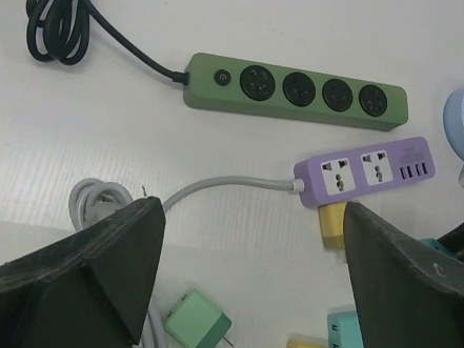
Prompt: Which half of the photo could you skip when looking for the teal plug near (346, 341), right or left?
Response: left

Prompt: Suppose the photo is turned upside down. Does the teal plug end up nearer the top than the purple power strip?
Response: yes

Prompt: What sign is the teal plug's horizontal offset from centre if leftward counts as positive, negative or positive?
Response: negative

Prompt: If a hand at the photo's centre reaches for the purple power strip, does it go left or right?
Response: right

